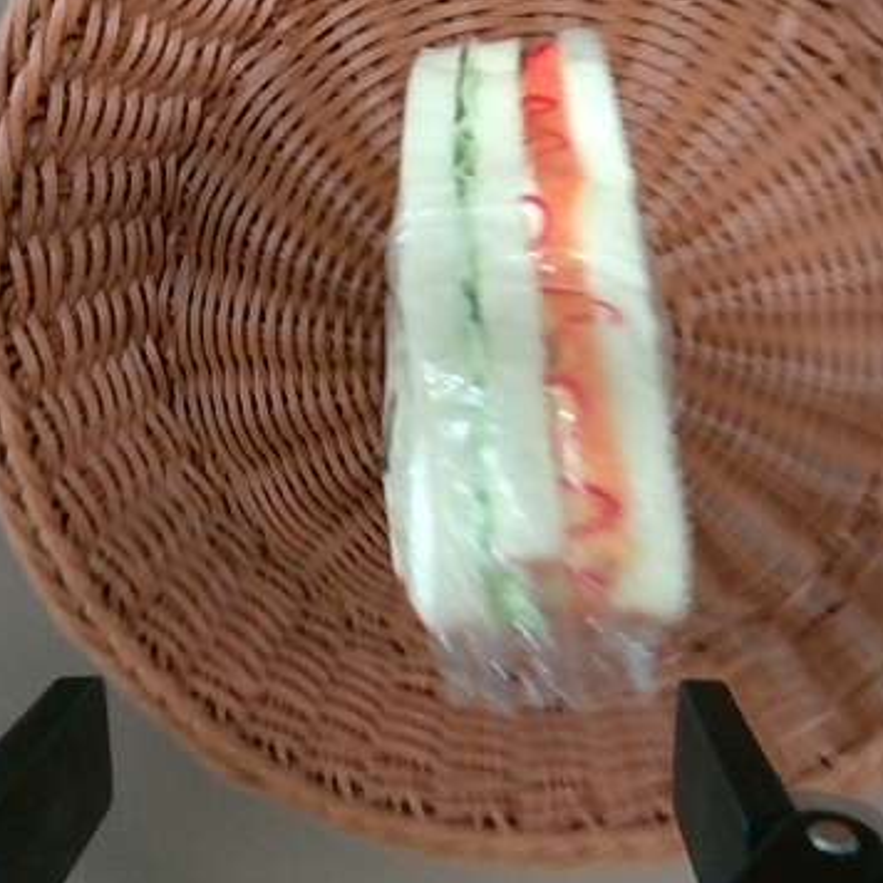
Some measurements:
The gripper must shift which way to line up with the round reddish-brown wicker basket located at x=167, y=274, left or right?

Left.

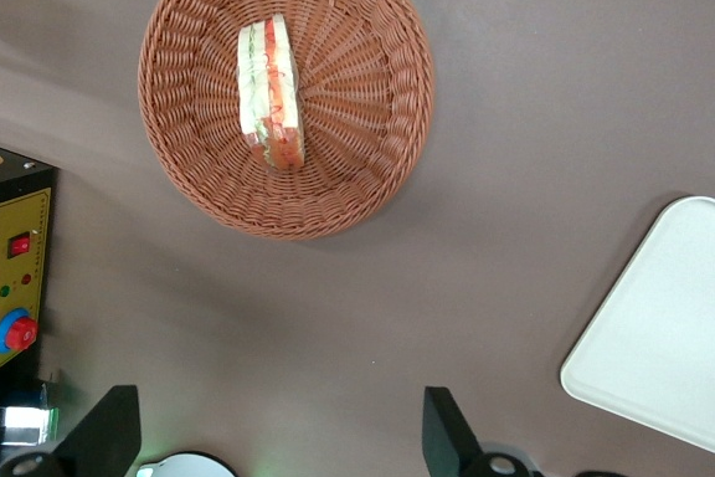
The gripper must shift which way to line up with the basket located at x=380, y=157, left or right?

Right.

